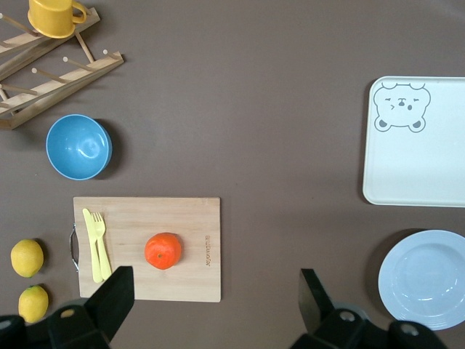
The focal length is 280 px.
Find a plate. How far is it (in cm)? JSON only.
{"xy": [415, 123], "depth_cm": 57.8}
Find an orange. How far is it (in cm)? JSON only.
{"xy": [163, 249], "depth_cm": 57.0}
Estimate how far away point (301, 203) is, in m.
0.611
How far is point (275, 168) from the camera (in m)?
0.606
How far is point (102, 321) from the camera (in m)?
0.115
